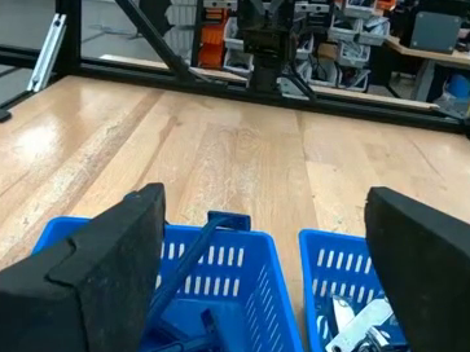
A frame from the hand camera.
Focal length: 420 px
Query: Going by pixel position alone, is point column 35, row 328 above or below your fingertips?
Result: Below.
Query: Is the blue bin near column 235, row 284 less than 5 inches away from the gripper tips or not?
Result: Nope.
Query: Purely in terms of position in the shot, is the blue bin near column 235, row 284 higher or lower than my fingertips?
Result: Lower.
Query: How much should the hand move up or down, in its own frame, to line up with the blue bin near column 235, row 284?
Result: Down by 6.2 inches.
